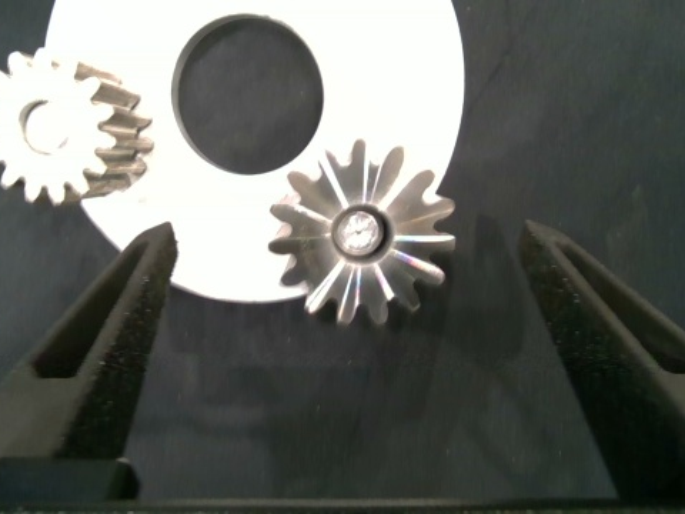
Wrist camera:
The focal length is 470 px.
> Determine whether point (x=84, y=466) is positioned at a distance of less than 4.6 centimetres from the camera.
No
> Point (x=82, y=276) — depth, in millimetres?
It's about 168 millimetres away.
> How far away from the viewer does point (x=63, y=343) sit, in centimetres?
It's 8.1 centimetres away.
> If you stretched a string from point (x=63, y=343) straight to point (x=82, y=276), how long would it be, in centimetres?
About 10.0 centimetres.
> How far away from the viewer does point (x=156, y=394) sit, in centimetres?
Close to 17.7 centimetres.
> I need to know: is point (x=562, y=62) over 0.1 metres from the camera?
Yes
